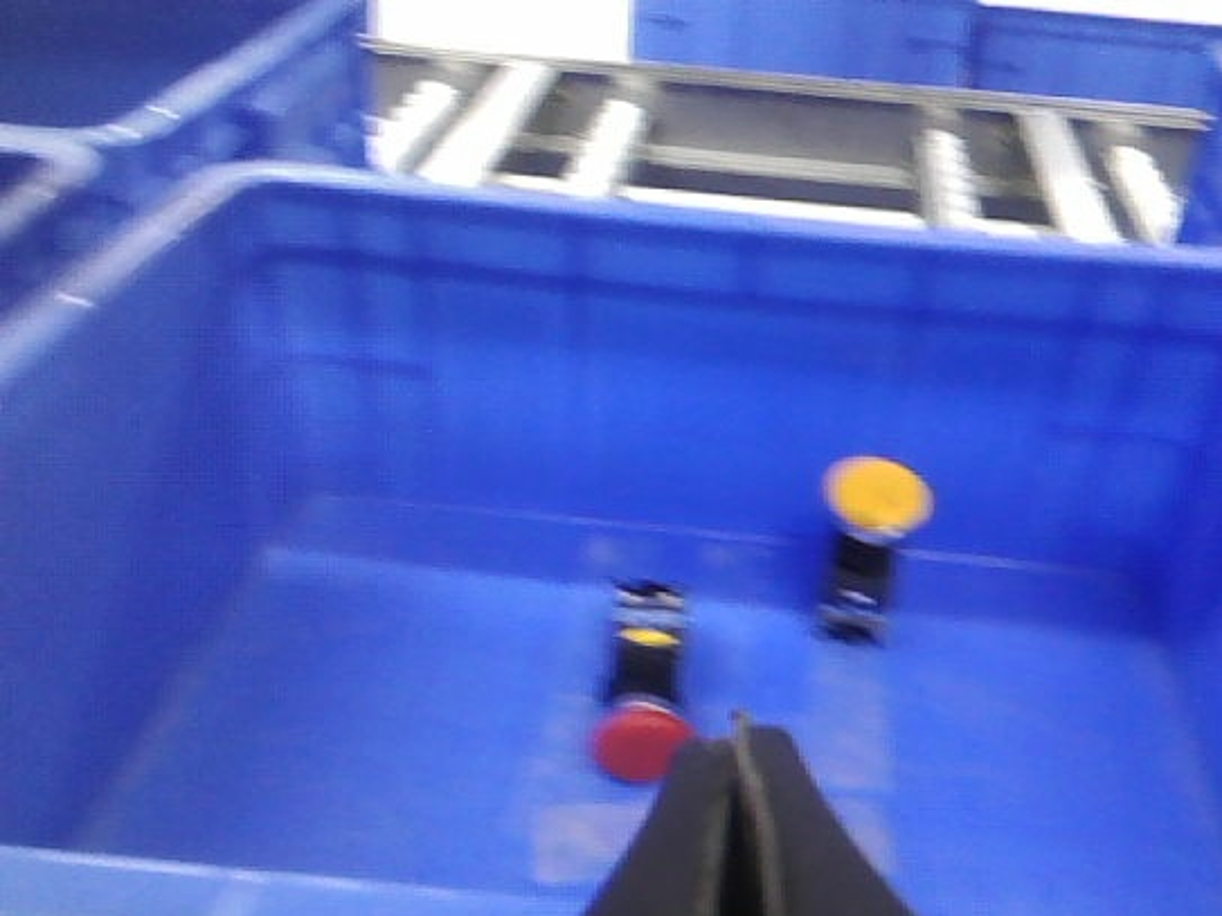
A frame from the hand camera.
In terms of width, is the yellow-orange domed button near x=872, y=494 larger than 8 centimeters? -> no
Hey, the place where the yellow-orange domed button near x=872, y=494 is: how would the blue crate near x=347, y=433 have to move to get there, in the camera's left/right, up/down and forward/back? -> right by 22.4 centimeters; down by 2.8 centimeters; back by 7.1 centimeters
